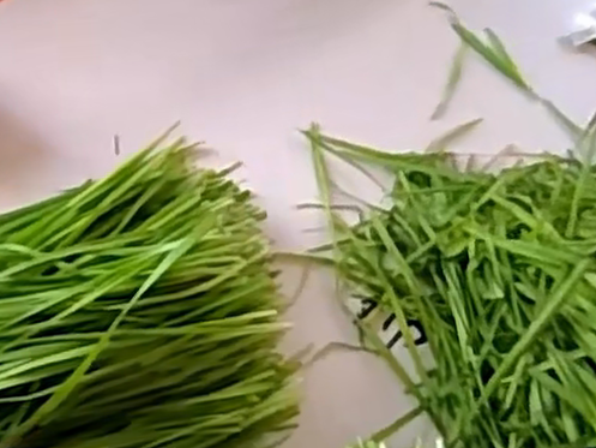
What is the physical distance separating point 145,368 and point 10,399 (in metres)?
0.076

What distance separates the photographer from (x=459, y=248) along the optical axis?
1.946ft

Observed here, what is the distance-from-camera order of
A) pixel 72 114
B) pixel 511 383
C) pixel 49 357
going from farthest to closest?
pixel 72 114 > pixel 511 383 > pixel 49 357

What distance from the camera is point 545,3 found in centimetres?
75.7

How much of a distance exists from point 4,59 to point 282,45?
21.9cm

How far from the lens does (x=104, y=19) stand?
2.158 feet

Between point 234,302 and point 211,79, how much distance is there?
0.218 meters

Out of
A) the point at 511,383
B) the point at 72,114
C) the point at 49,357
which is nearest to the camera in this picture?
the point at 49,357

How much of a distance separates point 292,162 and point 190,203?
135 millimetres

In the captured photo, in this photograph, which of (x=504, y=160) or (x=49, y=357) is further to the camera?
(x=504, y=160)

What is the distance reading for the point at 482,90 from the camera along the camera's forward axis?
2.314 ft

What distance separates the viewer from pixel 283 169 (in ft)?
2.080

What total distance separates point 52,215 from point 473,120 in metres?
0.339

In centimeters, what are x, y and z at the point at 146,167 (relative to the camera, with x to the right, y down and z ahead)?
(-9.6, -3.6, 53.5)

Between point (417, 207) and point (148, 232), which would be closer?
point (148, 232)

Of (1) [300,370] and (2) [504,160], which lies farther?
(2) [504,160]

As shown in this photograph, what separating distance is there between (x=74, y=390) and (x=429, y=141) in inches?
13.12

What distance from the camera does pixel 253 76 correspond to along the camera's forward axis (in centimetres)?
66.4

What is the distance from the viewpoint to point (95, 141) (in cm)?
61.5

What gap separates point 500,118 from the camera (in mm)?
692

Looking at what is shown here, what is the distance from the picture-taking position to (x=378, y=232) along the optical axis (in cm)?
61.8

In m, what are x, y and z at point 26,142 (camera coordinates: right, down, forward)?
(-0.198, -0.059, 0.607)

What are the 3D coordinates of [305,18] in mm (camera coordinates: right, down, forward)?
(6, -169, 699)
